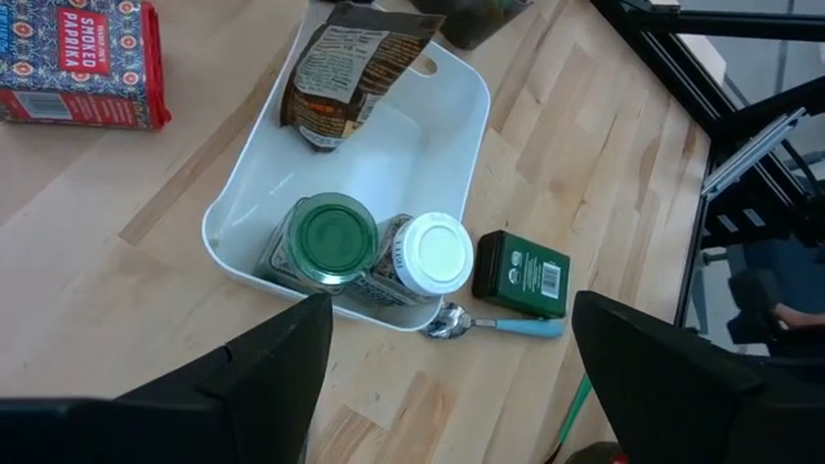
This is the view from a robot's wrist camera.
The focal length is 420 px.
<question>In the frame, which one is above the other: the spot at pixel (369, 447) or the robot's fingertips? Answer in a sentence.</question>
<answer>The robot's fingertips appear above the spot at pixel (369, 447) in the frame.</answer>
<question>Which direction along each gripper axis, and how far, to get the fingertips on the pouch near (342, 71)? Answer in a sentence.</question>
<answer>The gripper should go 0.056 metres left, 0.063 metres up and 0.179 metres forward.</answer>
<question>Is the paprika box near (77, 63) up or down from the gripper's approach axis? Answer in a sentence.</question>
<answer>The gripper should go up.</answer>
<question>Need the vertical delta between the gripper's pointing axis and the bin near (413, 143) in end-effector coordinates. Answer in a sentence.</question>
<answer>That's 0.007 metres up, gripper frame.</answer>
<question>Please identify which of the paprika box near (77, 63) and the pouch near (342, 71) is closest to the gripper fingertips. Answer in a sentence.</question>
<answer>The closer one is the pouch.</answer>
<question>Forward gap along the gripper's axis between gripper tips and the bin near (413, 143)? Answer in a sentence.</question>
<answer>The bin near (413, 143) is 0.267 metres ahead.</answer>
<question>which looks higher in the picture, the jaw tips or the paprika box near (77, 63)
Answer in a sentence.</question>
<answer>In the picture, the paprika box near (77, 63) appears higher than the jaw tips.</answer>
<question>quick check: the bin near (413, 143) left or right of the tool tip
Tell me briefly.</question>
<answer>From what I can see, left.</answer>
